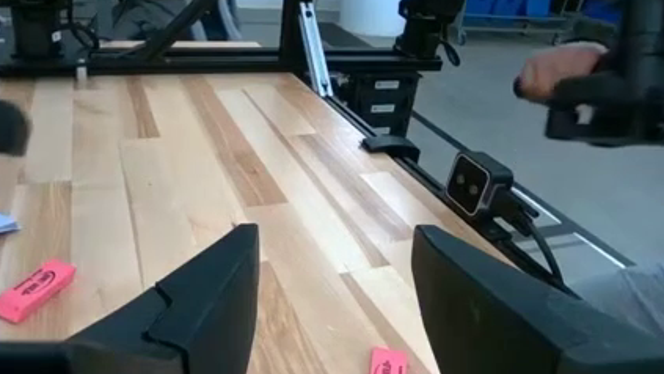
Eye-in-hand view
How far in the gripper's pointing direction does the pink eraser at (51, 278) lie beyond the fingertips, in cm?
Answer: Roughly 17.7 cm.
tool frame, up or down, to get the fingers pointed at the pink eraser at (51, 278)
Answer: It's down.
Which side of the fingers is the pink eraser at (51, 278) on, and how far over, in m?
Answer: Something like 0.164 m left.
